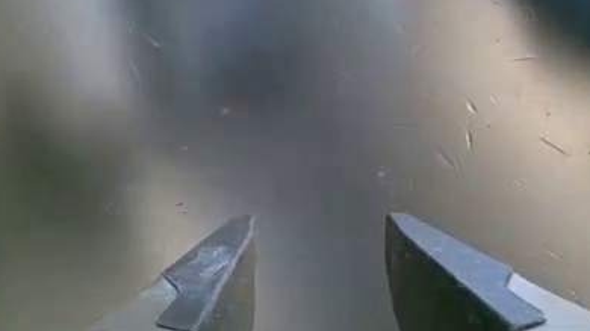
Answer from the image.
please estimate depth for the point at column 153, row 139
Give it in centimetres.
18.6
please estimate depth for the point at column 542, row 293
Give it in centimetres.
7.0
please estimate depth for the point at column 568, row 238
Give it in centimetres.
16.3
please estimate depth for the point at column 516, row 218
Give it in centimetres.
16.7
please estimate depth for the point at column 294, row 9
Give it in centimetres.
23.5
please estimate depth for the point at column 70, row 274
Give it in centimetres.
15.3
